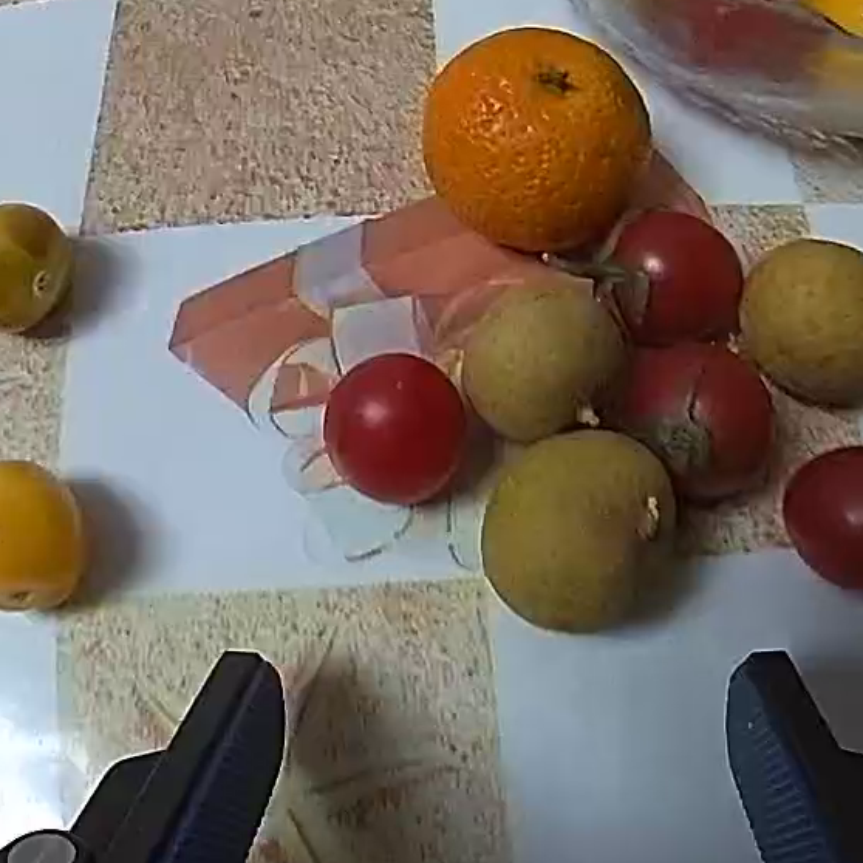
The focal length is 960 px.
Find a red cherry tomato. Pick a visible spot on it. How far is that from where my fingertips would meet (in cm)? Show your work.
Where the fingertips would meet: at (502, 671), depth ≈ 13.1 cm
Red cherry tomato: at (396, 424), depth ≈ 12.9 cm
Ahead = object depth - fingertip depth = 12.9 - 13.1 = -0.2 cm
Right of the fingertips ≈ -1.4 cm
Down from the fingertips ≈ -3.5 cm
Distance = sqrt(ahead^2 + right^2 + down^2) = sqrt((-0.2)^2 + (-1.4)^2 + (-3.5)^2) = 3.8 cm
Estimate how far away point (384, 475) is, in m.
0.13
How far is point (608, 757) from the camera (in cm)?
13.3
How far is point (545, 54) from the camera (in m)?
0.14
